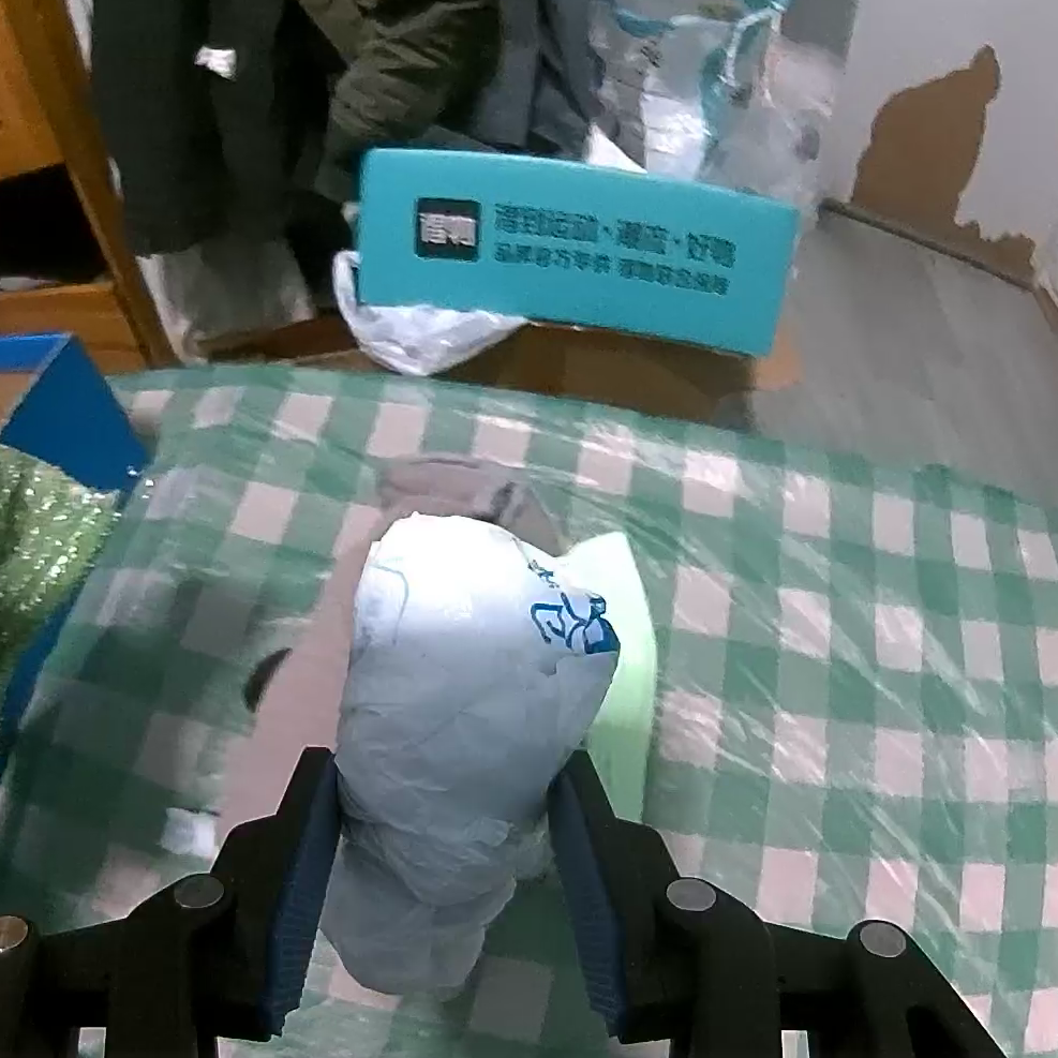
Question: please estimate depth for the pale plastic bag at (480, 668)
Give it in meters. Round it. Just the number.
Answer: 0.11

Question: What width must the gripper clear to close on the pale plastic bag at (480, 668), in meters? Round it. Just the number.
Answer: 0.04

